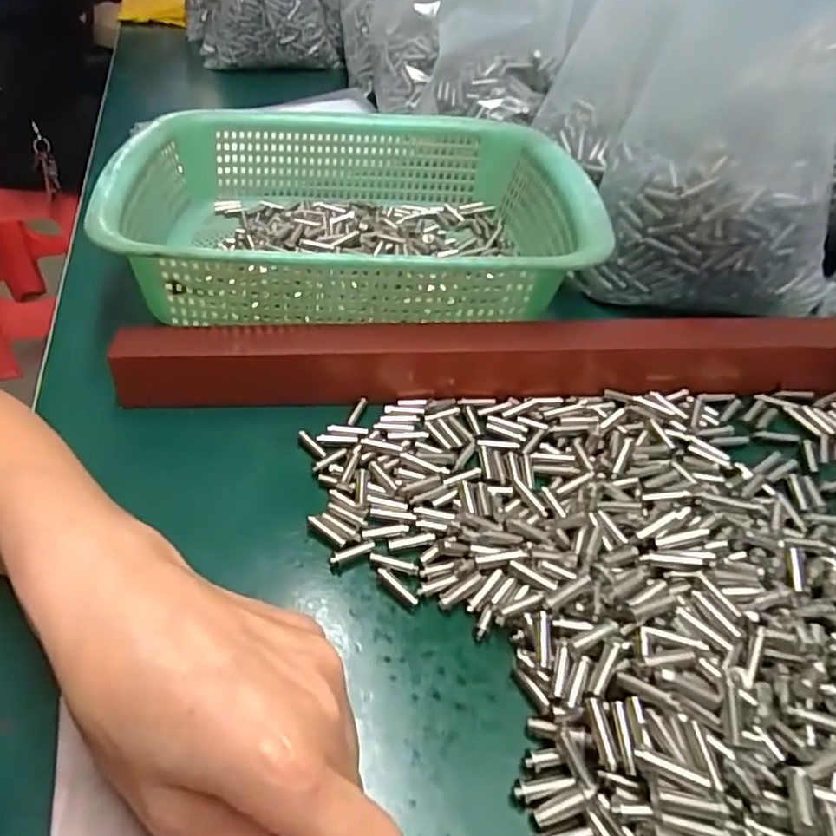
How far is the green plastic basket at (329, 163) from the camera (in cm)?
42.1
